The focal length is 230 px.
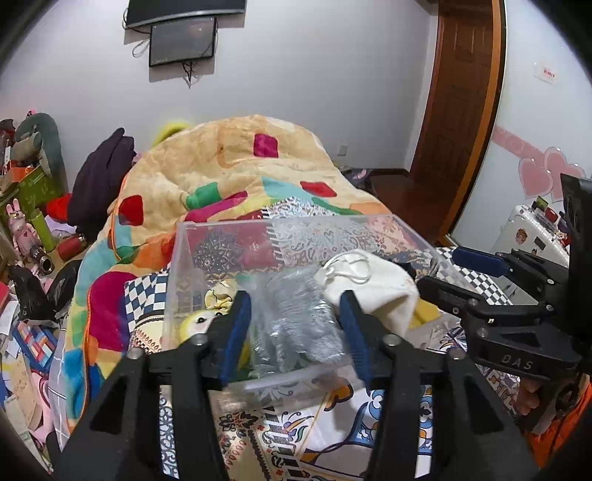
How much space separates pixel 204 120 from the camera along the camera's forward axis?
124.6 centimetres

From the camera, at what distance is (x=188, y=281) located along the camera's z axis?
0.184m

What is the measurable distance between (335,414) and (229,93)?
1.572 meters

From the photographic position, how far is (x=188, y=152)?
1.983ft

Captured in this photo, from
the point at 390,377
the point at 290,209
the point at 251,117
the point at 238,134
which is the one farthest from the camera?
the point at 251,117

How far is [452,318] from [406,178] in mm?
2408

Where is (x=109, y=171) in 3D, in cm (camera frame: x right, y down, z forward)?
(-61.0, -22.1, 52.6)

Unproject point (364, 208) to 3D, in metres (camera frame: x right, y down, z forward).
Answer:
(0.164, -0.075, 0.534)

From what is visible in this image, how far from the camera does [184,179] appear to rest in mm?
587

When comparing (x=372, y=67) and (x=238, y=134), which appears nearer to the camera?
(x=238, y=134)

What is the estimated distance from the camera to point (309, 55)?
1.184m

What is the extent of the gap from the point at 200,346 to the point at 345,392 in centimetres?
14.3

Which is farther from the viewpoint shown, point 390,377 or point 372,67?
point 372,67

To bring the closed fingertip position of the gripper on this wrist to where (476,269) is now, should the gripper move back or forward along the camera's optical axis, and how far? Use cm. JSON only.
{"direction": "forward", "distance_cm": 2.7}

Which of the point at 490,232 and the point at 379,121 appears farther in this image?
the point at 379,121

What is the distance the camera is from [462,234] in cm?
114.4

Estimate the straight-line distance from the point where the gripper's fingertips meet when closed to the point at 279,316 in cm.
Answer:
1.9

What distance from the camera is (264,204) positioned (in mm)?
372

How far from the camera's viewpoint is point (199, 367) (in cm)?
6.5

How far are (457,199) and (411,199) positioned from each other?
2.444 feet

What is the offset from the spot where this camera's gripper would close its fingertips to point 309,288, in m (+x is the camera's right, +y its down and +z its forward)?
(0.009, -0.001, 0.026)

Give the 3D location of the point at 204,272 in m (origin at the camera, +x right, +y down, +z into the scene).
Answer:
(-0.103, 0.037, 0.237)

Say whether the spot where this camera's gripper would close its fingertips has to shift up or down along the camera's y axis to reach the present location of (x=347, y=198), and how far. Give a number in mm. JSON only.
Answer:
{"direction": "up", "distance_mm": 140}

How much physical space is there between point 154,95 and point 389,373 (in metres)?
1.592

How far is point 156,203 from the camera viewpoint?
0.515 meters

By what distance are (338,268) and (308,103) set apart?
1.612 metres

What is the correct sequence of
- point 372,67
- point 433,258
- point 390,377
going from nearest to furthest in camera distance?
1. point 390,377
2. point 433,258
3. point 372,67
